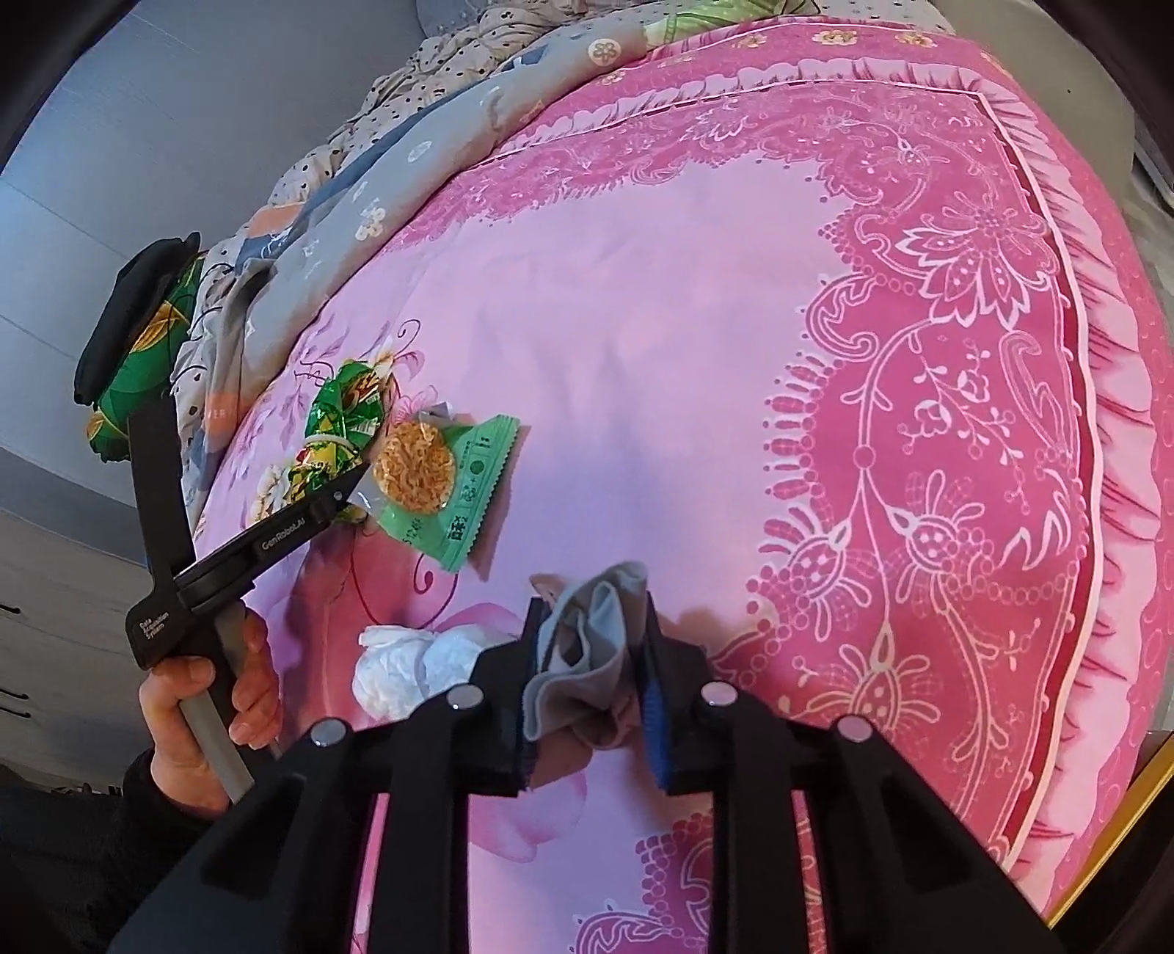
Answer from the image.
width (the grey cloth at (580, 690)) (mm) = 21
the green snack wrapper at (442, 534) distance from lens (mm) = 194
